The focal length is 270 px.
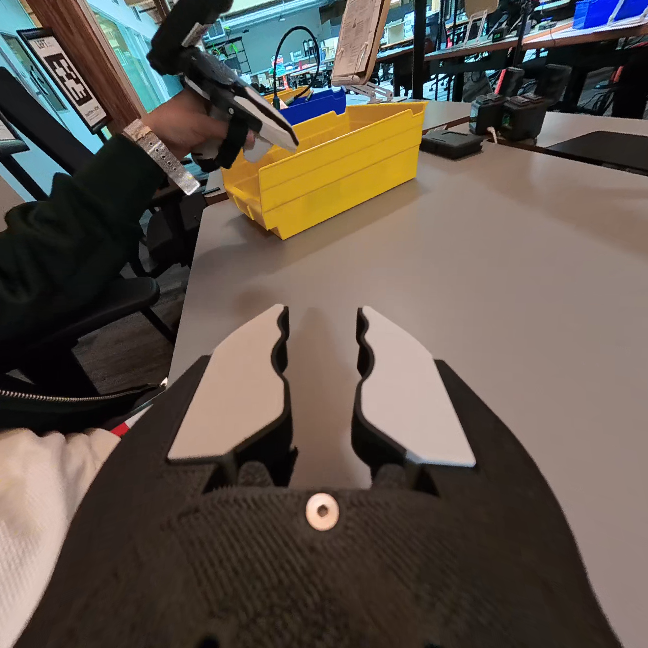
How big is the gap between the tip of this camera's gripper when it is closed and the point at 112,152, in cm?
36.2

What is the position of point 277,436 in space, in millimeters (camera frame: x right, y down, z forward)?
(-12, 29, 71)

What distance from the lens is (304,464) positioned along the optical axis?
0.18 m

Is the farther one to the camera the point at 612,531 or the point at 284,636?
the point at 612,531

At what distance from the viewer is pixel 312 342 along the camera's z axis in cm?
25.2

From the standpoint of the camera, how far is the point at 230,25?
193.41 inches

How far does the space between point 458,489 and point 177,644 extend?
54mm

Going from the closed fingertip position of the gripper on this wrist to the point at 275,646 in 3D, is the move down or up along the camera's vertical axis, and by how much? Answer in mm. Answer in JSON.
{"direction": "down", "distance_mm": 51}

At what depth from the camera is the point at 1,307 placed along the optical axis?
0.29 meters

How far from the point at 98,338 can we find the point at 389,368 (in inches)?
82.13

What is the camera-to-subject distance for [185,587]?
0.04 m

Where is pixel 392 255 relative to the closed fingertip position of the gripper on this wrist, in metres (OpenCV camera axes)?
(0.081, -0.074, 0.177)

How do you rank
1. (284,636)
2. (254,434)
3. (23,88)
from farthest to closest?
(23,88) > (254,434) > (284,636)

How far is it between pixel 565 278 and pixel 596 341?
2.88 inches

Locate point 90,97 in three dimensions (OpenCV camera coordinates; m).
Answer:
(-1.024, -0.993, 1.191)

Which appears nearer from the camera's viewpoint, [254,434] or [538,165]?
[254,434]

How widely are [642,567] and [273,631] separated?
174mm

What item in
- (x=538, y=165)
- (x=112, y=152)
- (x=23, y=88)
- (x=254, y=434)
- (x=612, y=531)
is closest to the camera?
(x=254, y=434)

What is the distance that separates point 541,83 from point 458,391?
2.242ft

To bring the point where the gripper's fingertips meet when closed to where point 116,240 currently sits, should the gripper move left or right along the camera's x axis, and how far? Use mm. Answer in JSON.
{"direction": "left", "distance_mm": 265}

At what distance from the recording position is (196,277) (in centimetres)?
38.8

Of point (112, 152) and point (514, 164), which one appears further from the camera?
point (514, 164)

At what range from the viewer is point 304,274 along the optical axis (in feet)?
1.10

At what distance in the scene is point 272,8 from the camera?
478.6 cm

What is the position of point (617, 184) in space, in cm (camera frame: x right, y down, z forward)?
(35.1, -16.6, 32.5)

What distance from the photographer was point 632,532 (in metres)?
0.12

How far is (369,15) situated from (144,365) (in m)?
1.65
